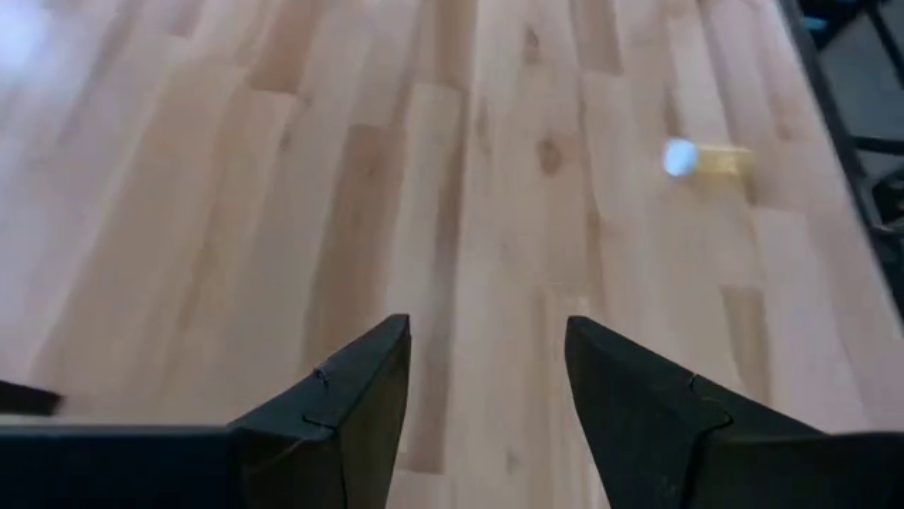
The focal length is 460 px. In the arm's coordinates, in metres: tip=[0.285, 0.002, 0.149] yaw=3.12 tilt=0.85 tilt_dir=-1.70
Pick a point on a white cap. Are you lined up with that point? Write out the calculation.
White cap: pixel (682, 154)
Where the gripper would land if it went straight down: (441, 431)
Offset right in the picture: about 0.178 m
Offset up in the picture: about 0.193 m
Picture right, in the arm's axes = (cos(yaw), sin(yaw)) = (cos(3.12), sin(3.12)) = (-1.000, 0.022)
Picture up, in the arm's axes = (-sin(yaw), cos(yaw)) = (-0.022, -1.000)
Move = offset right * picture right + offset up * picture up = 0.178 * (-1.000, 0.022) + 0.193 * (-0.022, -1.000) = (-0.182, -0.189) m
Target = tip + move = (0.285, 0.002) + (-0.182, -0.189) = (0.103, -0.187) m
Distance to move = sqrt((-0.182)^2 + (-0.189)^2) = 0.262 m
Lined up (within 0.02 m)? 0.262 >= 0.02, so no
